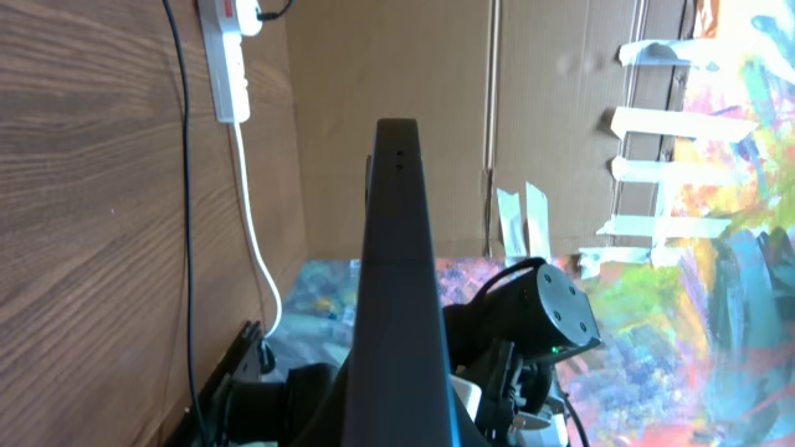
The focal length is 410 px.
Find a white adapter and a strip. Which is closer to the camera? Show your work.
White adapter: at (230, 22), depth ≈ 45.1 cm
Strip: at (634, 119), depth ≈ 91.7 cm
Depths: 45.1 < 91.7
Closer: white adapter
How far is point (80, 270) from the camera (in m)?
0.28
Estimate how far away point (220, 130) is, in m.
0.51
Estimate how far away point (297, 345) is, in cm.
105.4
